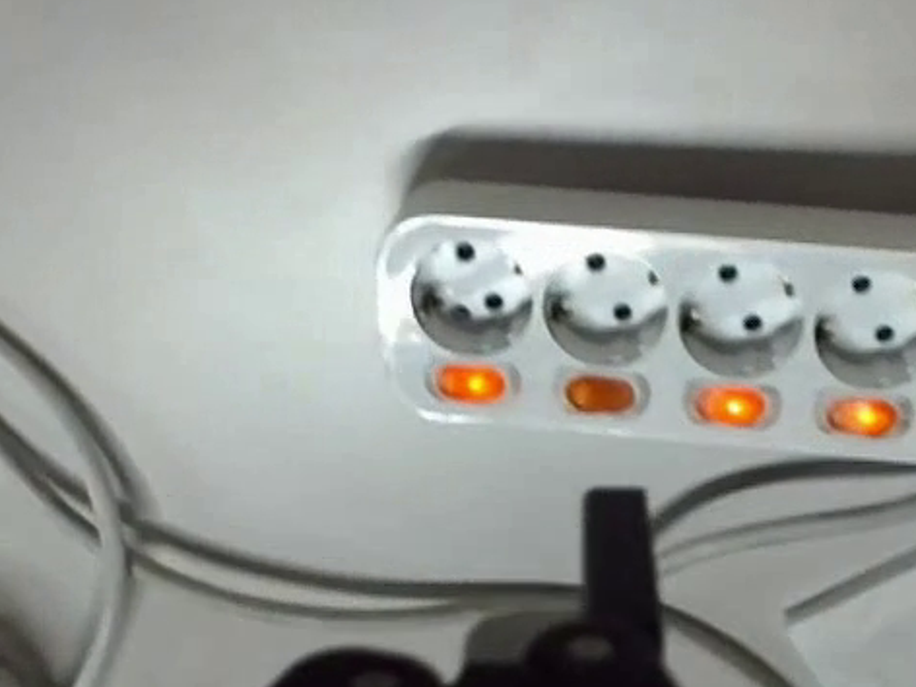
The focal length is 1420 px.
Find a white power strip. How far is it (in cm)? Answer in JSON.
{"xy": [765, 328], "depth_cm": 45.6}
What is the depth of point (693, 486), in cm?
51.9
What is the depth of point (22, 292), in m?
0.49
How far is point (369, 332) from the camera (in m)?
0.49
